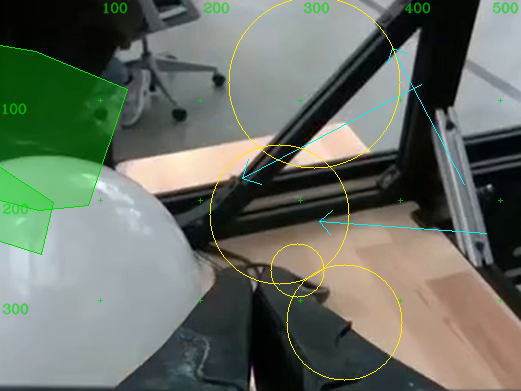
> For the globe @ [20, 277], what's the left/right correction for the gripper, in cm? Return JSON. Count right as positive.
{"right_cm": -4.6}
